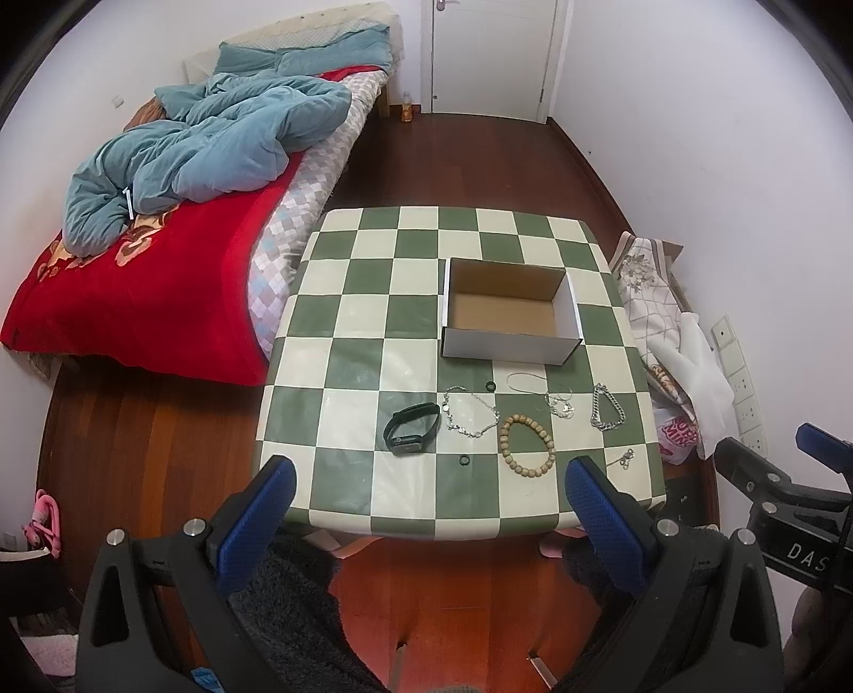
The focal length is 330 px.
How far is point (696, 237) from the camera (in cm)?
77.6
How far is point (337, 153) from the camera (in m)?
0.78
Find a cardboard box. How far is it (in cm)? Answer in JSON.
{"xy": [501, 311], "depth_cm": 48.9}
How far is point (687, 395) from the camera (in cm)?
60.7
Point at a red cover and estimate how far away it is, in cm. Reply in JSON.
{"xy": [161, 301], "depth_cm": 49.2}
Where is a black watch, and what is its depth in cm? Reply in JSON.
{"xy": [407, 443], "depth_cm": 36.5}
